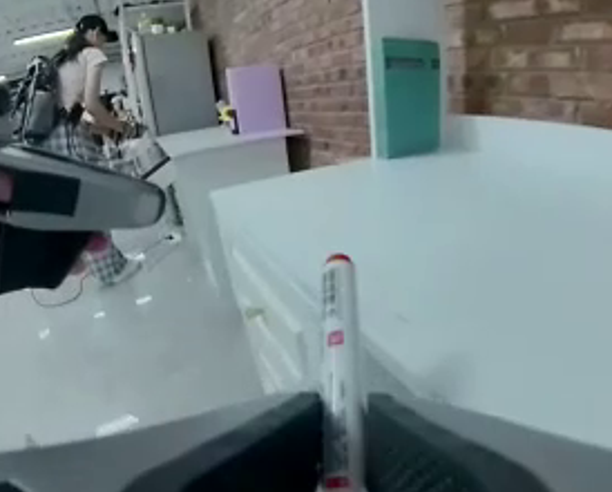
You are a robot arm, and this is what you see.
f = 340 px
> Please compute the straight-line distance between the marker at (338, 320) and pixel (454, 213). In cm, please.
31.2 centimetres
> Length of the straight line joining pixel (266, 276) and pixel (228, 390) in cm?
94.4 centimetres
> Depth reading at the marker at (338, 320) in cm?
12.8 centimetres
> What's the range from the camera to pixel (454, 213) in cm?
38.2 centimetres
> Is pixel (266, 276) nearer the camera than pixel (599, 334), or is it the reverse?
pixel (599, 334)
> Straight-line distance, pixel (159, 336) to pixel (173, 242) in cm?
106.3 centimetres
